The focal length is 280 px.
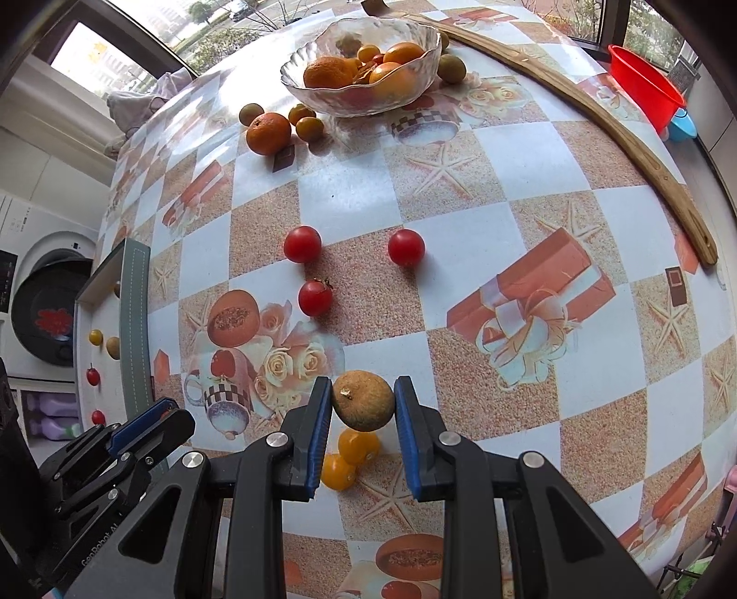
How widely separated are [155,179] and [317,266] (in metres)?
0.316

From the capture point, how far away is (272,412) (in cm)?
16.9

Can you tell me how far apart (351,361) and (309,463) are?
0.286 ft

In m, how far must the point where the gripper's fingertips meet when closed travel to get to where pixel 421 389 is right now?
0.033

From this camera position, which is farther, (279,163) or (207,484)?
(279,163)

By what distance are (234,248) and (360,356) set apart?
131mm

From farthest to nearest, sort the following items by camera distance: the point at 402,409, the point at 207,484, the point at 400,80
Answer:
the point at 400,80
the point at 402,409
the point at 207,484

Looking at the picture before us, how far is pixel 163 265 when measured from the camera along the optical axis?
233mm

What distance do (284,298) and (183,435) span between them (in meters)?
0.107

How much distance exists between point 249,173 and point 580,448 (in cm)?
31.1

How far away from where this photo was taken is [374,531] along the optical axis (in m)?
0.136

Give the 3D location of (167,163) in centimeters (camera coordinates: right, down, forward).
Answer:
(-26.2, -20.5, 27.5)

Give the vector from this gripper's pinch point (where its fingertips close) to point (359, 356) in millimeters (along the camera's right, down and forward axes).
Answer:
(-2, -13, 27)

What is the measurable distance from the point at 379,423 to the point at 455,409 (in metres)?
0.050

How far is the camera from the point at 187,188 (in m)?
0.241

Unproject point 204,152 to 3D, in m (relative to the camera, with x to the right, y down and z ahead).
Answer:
(-0.177, -0.183, 0.245)

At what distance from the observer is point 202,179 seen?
23.5 cm

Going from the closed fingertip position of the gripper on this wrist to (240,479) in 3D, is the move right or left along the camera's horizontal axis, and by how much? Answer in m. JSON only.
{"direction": "left", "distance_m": 0.033}

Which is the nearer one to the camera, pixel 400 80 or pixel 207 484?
pixel 207 484

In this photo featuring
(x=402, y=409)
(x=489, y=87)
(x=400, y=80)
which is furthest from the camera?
(x=489, y=87)

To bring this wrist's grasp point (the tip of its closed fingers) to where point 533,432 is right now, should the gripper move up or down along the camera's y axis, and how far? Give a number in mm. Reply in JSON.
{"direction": "down", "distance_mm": 26}

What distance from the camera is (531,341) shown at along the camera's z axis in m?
0.128

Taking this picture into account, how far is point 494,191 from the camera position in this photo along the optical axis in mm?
145

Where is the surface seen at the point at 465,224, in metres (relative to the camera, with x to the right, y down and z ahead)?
(0.060, -0.052, 0.148)

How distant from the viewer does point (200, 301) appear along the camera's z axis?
0.204 m

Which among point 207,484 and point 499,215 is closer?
point 207,484

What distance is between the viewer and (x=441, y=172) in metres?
0.157
